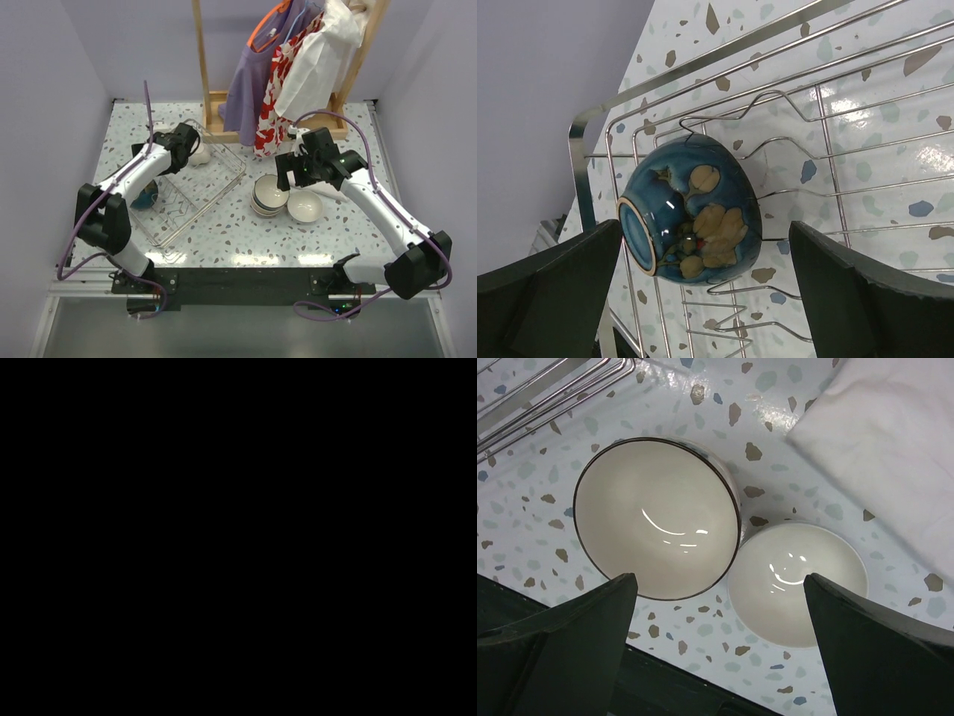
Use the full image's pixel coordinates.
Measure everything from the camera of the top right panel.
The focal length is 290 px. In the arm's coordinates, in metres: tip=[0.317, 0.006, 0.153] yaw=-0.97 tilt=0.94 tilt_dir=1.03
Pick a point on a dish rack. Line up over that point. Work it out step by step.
Dish rack: pixel (578, 156)
Where the gripper would land: (739, 218)
Gap right in the picture ≈ -0.144 m
Gap up in the picture ≈ 0.043 m
Picture right, in the arm's axes = (cos(yaw), sin(yaw)) = (cos(-0.97), sin(-0.97)) = (0.565, -0.825)
Picture up, in the arm's axes = (-sin(yaw), cos(yaw)) = (0.825, 0.565)
Move = gap right * picture right + gap up * picture up = -0.144 * (0.565, -0.825) + 0.043 * (0.825, 0.565) = (-0.046, 0.143) m
Goal = tip + move = (0.317, 0.006) + (-0.046, 0.143) = (0.271, 0.149) m
Length of the move = sqrt((-0.046)^2 + 0.143^2) = 0.150 m
Lined up before the move (within 0.02 m)? 0.150 >= 0.02, so no
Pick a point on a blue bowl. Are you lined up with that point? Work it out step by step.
Blue bowl: pixel (693, 220)
Where the gripper would land: (739, 218)
Gap right in the picture ≈ -0.023 m
Gap up in the picture ≈ 0.000 m
Picture right, in the arm's axes = (cos(yaw), sin(yaw)) = (cos(-0.97), sin(-0.97)) = (0.565, -0.825)
Picture up, in the arm's axes = (-sin(yaw), cos(yaw)) = (0.825, 0.565)
Move = gap right * picture right + gap up * picture up = -0.023 * (0.565, -0.825) + 0.000 * (0.825, 0.565) = (-0.013, 0.019) m
Goal = tip + move = (0.317, 0.006) + (-0.013, 0.019) = (0.304, 0.025) m
Length of the move = sqrt((-0.013)^2 + 0.019^2) = 0.023 m
Lined up (within 0.02 m)? 0.023 >= 0.02, so no
